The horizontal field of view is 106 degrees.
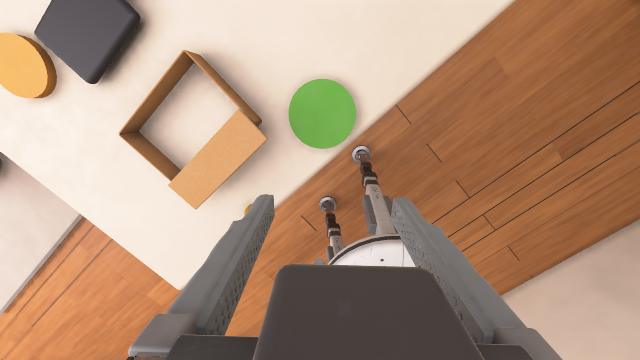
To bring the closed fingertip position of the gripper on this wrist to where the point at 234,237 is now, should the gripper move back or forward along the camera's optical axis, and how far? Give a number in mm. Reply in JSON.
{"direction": "back", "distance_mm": 54}

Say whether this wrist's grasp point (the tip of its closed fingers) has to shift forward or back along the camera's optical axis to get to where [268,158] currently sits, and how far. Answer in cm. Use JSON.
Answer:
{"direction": "forward", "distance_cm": 26.0}

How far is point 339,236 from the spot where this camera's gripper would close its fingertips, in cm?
79.4

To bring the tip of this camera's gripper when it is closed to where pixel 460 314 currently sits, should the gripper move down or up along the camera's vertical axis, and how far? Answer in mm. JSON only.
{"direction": "down", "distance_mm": 27}

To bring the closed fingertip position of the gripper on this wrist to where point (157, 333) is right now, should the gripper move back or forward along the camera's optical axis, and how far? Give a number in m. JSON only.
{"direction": "back", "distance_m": 0.102}

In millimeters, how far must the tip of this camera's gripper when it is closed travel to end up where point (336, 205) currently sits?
1163

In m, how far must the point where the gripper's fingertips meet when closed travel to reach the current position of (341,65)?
0.286

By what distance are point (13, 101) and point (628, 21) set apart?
1985mm

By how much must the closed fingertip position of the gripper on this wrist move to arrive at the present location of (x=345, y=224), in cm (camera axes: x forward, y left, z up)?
(121.1, -13.6, -23.5)

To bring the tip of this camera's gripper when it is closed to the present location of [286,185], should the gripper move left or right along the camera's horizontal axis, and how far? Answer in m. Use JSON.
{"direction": "left", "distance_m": 0.070}

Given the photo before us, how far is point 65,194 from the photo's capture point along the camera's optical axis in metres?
0.471

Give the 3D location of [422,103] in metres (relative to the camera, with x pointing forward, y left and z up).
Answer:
(1.153, -0.489, 0.365)

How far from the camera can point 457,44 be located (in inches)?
14.10

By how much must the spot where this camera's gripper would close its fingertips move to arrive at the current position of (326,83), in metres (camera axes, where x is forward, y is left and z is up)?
(0.209, -0.001, 0.169)

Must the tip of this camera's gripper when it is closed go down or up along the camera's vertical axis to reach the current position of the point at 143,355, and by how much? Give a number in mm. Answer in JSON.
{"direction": "down", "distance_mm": 25}

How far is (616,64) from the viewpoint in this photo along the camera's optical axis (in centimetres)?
106.2

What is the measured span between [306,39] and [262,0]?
0.081 meters

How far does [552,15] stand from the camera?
1017mm

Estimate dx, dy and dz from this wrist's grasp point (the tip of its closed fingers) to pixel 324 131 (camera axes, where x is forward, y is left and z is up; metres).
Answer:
(0.232, 0.001, 0.099)

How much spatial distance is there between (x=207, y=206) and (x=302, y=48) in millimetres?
329
